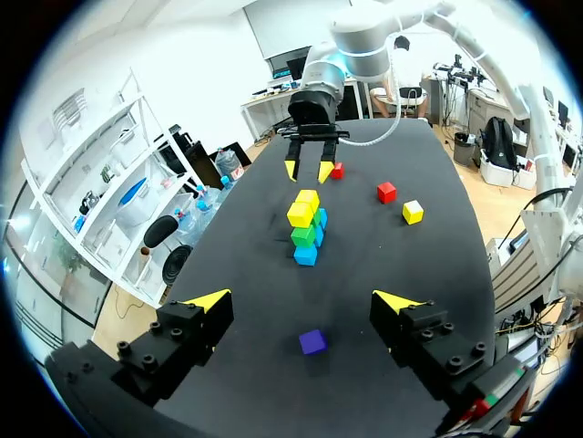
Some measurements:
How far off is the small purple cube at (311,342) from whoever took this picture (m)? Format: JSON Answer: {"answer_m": 0.223}
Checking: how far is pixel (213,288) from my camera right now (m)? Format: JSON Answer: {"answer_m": 0.363}
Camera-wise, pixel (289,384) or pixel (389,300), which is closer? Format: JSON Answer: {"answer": "pixel (389,300)"}
